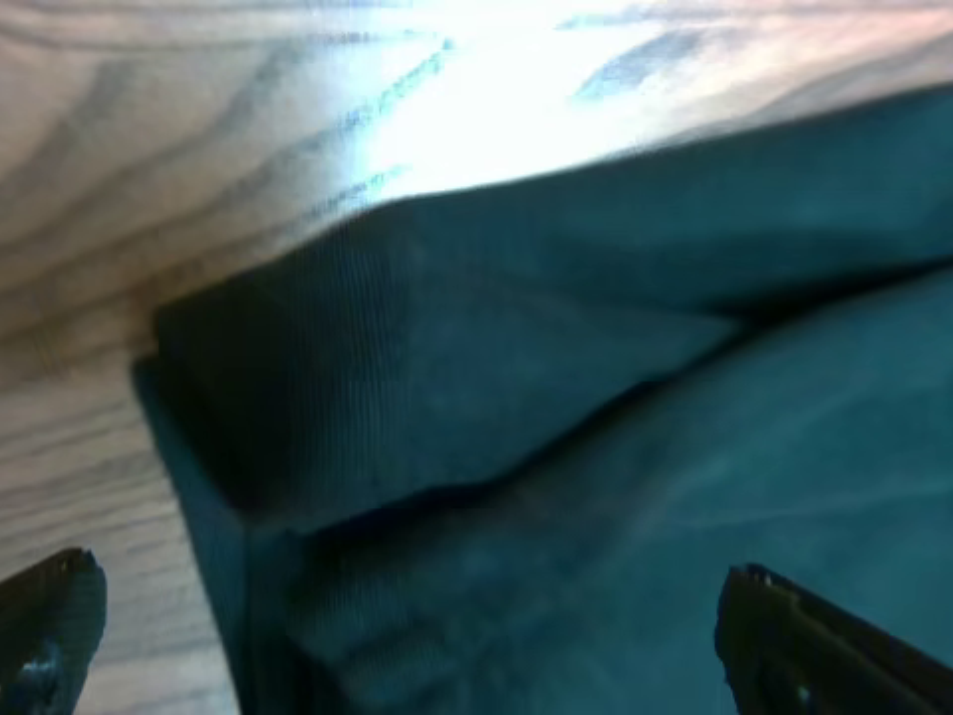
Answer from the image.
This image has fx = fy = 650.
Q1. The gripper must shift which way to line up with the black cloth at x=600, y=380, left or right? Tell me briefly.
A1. Right!

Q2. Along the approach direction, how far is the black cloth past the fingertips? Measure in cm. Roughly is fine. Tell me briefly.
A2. Around 6 centimetres to go.

